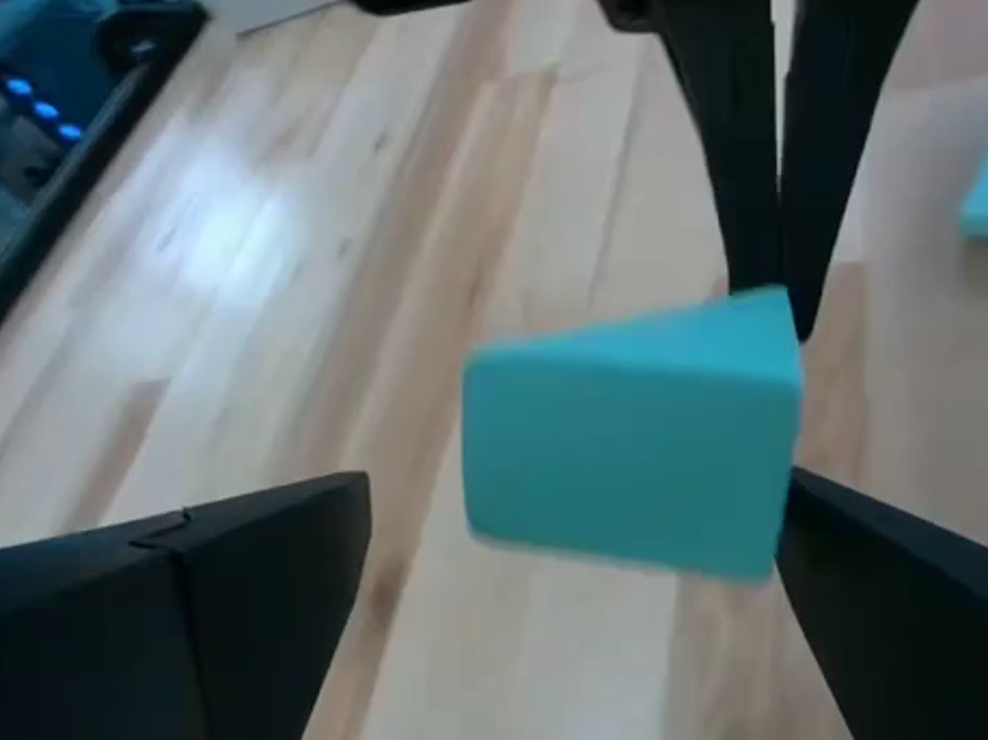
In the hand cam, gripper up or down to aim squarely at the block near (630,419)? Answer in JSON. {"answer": "up"}
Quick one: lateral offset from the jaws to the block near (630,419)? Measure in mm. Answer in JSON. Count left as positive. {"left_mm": -7}
